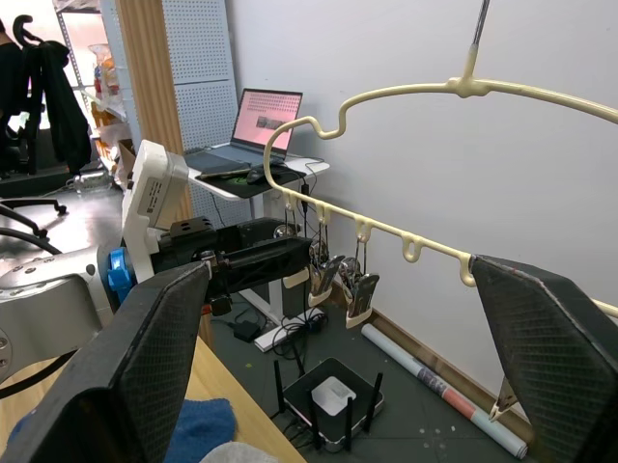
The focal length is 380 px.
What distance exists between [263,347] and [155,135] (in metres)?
0.975

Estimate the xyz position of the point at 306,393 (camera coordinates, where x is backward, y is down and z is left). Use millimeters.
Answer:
(-1084, 473, 10)

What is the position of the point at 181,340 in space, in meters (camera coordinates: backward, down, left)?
(-0.082, 0.024, 0.028)

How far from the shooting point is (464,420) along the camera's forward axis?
3.485ft

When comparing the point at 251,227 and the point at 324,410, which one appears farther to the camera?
the point at 324,410

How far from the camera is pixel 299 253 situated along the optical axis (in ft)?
0.794

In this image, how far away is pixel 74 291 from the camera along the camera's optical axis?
0.221 m

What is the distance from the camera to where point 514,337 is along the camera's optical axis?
8.4cm

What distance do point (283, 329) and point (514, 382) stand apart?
52.12 inches

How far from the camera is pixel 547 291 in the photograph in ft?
0.242

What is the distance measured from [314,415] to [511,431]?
54.1cm

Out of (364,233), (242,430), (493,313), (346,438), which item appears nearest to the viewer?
(493,313)

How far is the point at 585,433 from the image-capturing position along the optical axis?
0.210 feet

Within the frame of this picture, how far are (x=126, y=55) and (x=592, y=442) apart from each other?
48.7 centimetres

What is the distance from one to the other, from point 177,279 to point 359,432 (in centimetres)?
110.2

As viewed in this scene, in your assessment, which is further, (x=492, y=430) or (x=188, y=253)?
(x=492, y=430)

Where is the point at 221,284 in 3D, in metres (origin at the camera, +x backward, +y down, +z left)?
(-0.227, 0.033, 0.053)

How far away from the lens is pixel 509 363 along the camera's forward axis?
0.086m

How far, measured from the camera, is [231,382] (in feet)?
1.428

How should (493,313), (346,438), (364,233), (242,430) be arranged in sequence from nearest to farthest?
1. (493,313)
2. (364,233)
3. (242,430)
4. (346,438)

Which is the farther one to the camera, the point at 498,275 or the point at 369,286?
the point at 369,286

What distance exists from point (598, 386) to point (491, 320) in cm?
3.5

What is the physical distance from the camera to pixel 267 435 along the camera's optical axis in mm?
373
